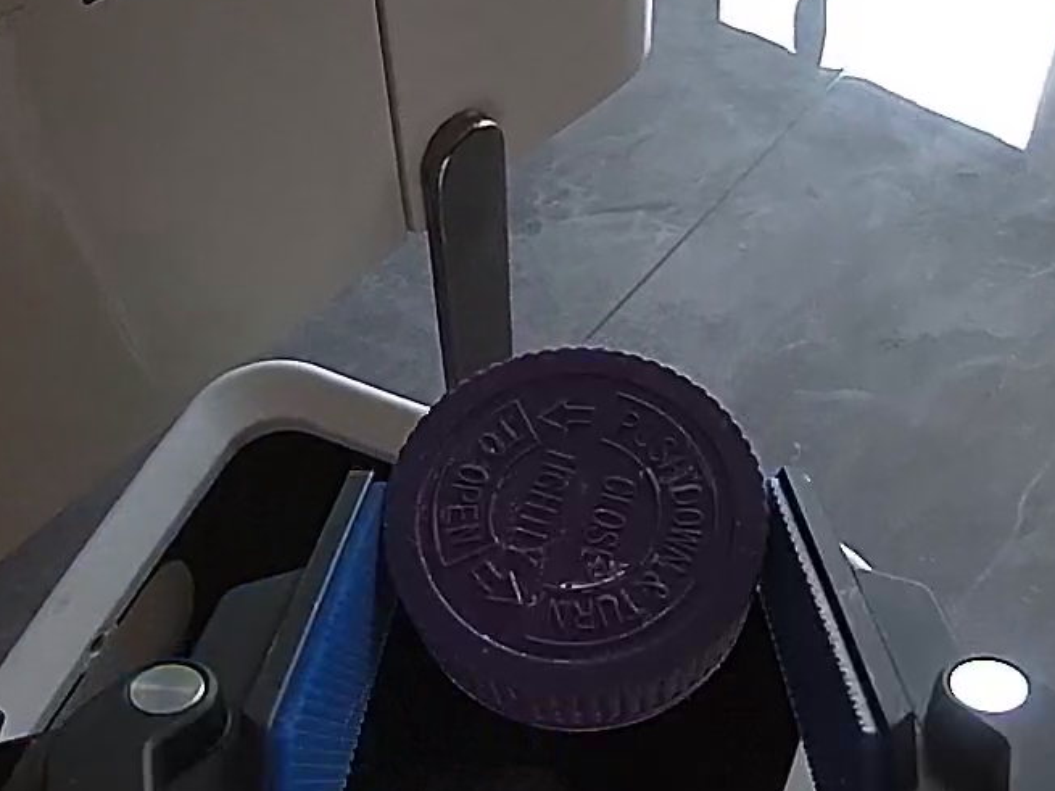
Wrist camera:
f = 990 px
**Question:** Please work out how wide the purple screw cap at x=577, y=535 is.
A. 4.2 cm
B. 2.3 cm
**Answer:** A

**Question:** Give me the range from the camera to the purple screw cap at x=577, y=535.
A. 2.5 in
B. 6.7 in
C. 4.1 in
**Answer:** C

